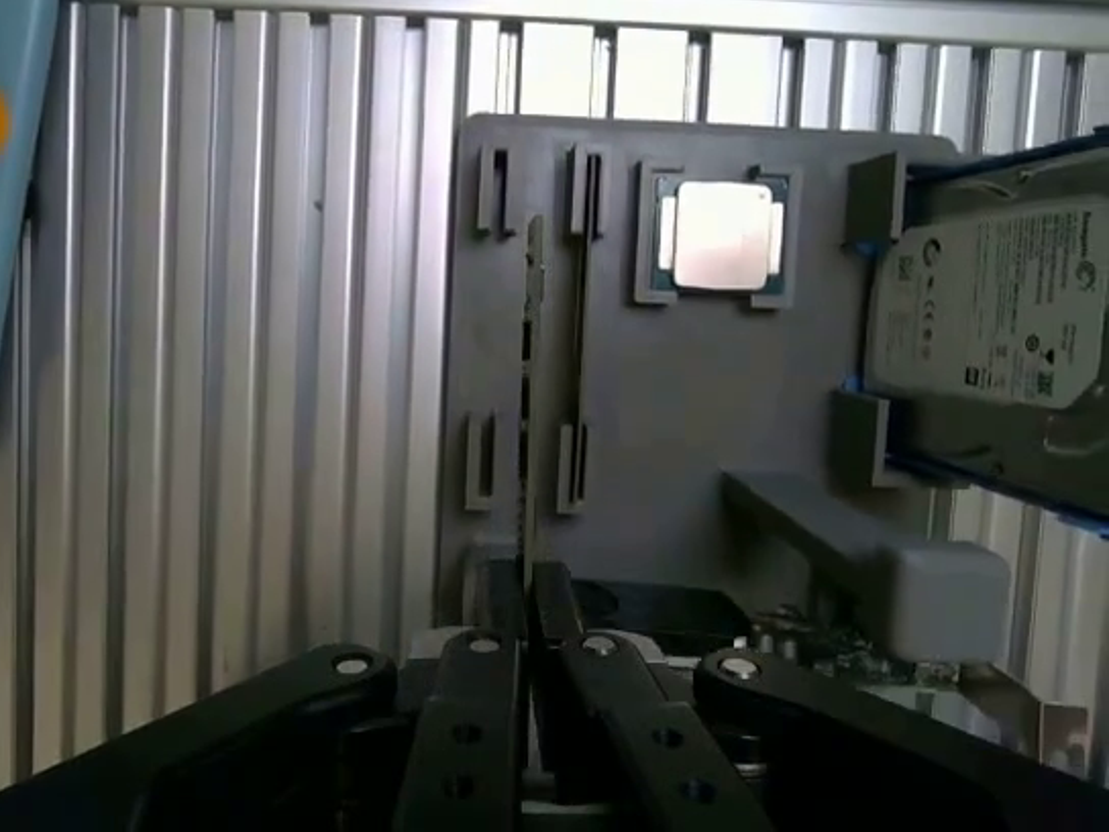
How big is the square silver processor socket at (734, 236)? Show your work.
Real span ≈ 4.9 cm
Edges: (659, 236), (781, 236)
Span in pixels = 781 − 659 = 122 px
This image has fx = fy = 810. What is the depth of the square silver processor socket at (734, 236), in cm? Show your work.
Depth = focal length × real span / span in pixels = 810 × 4.9 / 122 = 32.5 cm
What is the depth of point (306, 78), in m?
0.336
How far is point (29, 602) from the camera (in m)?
0.351
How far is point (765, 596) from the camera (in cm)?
34.2
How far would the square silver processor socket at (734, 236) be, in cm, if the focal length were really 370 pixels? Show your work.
Depth = focal length × real span / span in pixels = 370 × 4.9 / 122 = 14.9 cm
